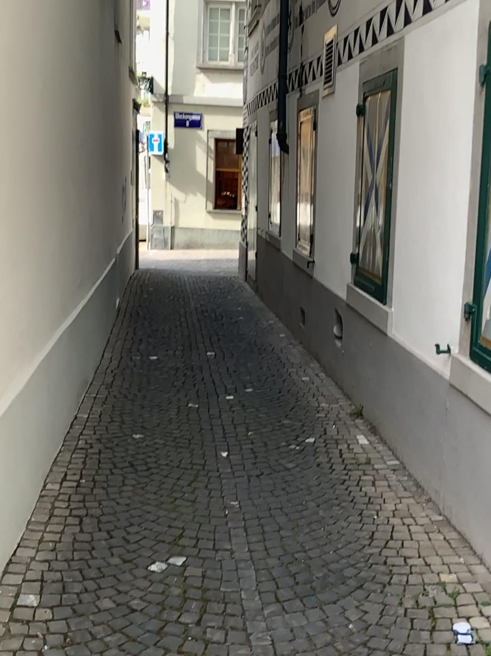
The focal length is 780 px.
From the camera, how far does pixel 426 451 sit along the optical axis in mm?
4312

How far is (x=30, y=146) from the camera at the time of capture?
375 cm

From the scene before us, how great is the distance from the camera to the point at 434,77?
4.07m

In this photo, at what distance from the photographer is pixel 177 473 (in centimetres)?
469

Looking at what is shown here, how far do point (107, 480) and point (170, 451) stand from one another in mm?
626

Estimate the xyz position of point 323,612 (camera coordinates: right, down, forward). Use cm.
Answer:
(32, 115, 317)

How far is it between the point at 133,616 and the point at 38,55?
2.66 meters

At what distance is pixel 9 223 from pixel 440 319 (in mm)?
2186

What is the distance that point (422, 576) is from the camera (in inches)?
134

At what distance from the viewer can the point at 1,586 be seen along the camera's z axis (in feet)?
10.5

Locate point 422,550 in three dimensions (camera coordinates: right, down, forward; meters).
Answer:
(0.83, 1.04, 3.65)

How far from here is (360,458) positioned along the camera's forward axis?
4922 millimetres

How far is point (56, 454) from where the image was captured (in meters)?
4.72

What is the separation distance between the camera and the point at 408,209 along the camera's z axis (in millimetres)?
4605

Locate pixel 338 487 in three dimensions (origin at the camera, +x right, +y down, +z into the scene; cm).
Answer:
(53, 92, 446)

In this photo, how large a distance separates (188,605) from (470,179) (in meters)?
2.25
